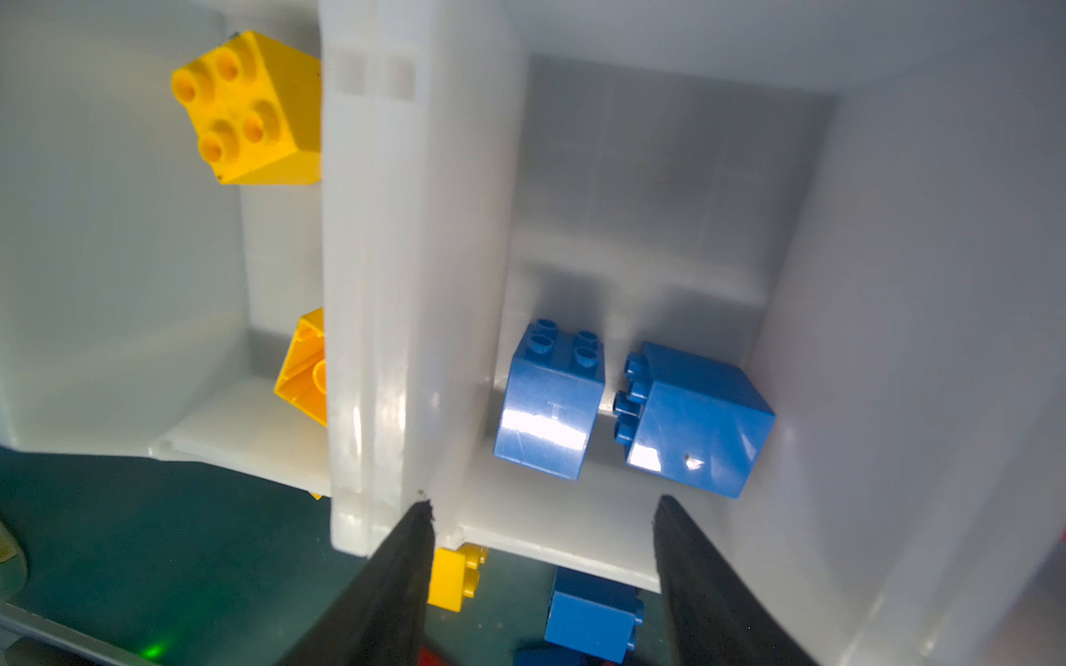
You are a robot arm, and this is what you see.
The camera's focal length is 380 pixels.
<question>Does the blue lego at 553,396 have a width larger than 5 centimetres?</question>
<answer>No</answer>
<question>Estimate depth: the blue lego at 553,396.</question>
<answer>~12.3 centimetres</answer>
